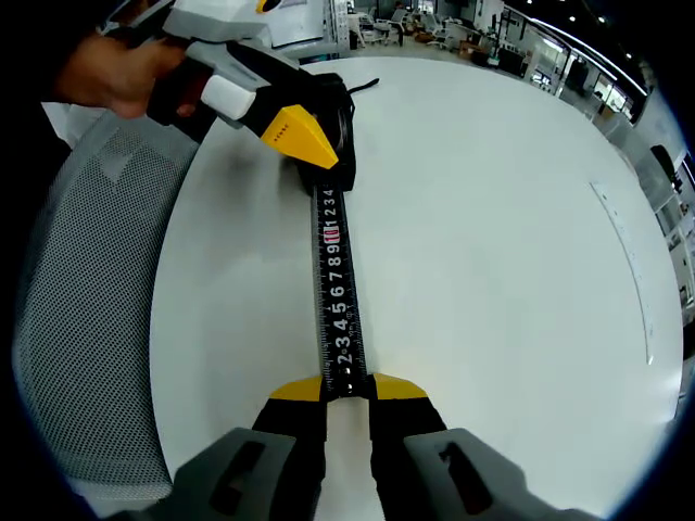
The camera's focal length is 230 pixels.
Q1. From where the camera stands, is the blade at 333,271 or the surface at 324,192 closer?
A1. The blade at 333,271

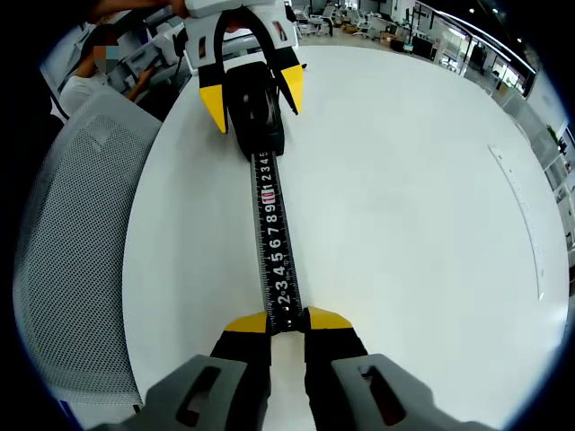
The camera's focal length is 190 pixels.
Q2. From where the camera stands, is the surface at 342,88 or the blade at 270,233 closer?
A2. The blade at 270,233

